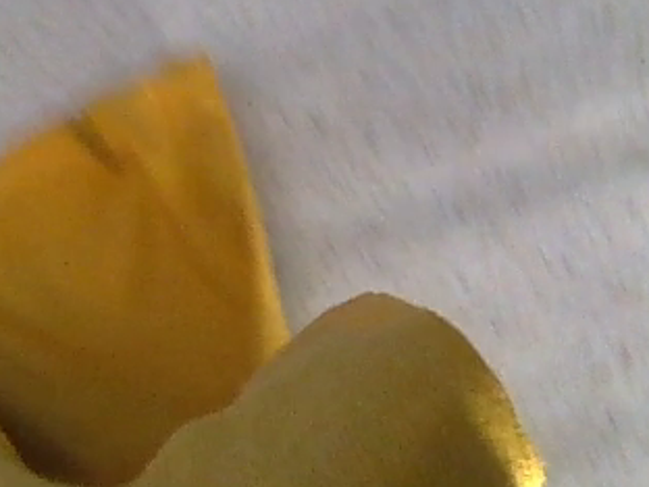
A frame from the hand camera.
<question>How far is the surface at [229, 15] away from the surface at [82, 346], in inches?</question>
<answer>5.9</answer>
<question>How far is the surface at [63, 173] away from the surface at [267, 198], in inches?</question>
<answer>3.5</answer>
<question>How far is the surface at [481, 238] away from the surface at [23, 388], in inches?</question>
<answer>7.4</answer>
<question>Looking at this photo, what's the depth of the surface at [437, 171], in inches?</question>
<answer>12.0</answer>
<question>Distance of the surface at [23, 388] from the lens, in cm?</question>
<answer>32.1</answer>
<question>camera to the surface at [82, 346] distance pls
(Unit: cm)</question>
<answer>31.6</answer>
